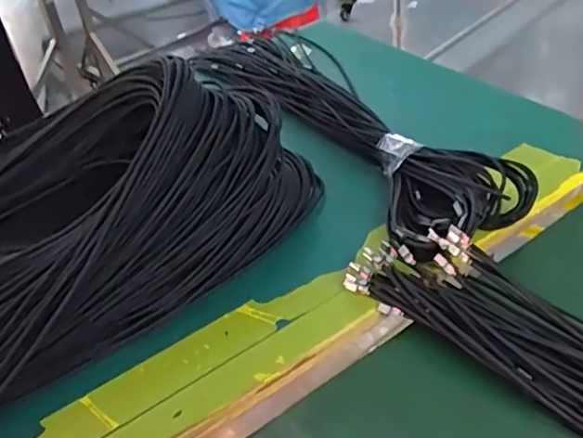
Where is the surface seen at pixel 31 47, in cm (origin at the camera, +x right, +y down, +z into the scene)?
(-107.0, -70.4, 232.3)

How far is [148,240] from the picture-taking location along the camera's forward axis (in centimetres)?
48.6

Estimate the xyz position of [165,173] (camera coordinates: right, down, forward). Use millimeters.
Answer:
(-109, -39, 489)

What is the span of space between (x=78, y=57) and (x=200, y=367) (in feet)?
7.185

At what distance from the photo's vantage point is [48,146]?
57.2cm

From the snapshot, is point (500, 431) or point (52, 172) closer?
point (500, 431)

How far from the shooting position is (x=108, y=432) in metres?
0.439

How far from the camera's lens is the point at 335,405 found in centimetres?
46.0

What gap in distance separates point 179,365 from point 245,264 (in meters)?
0.115

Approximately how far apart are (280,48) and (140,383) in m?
0.616

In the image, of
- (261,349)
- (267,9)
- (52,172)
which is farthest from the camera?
(267,9)

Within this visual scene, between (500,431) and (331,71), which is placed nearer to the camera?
(500,431)

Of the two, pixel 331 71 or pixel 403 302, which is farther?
pixel 331 71

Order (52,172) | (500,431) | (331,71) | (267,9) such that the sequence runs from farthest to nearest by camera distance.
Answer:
(267,9)
(331,71)
(52,172)
(500,431)

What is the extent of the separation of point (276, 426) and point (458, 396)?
14.5cm

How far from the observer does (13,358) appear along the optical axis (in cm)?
44.2

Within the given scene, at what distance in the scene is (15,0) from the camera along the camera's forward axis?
2175mm

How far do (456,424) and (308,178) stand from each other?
0.970 feet

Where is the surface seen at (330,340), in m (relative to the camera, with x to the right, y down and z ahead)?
(0.034, 0.105, 0.489)

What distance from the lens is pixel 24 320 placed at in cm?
45.2

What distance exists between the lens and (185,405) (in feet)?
1.481

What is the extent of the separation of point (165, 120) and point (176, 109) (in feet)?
0.050

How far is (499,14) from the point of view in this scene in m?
2.530
